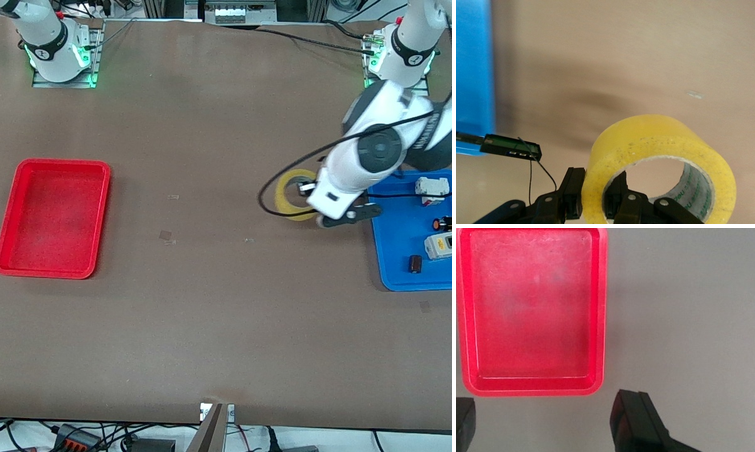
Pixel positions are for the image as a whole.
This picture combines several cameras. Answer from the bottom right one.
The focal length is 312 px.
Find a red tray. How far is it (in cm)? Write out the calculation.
Position in the image: (468, 308)
Endpoints: (457, 306), (605, 306)
Span in pixels = 605 − 457 = 148 px
True span ≈ 26.4 cm
Distance = focal length × true span / span in pixels = 312 × 26.4 / 148 = 55.7 cm
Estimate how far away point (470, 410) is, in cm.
19.7
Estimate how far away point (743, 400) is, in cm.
63.6
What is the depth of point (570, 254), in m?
0.56
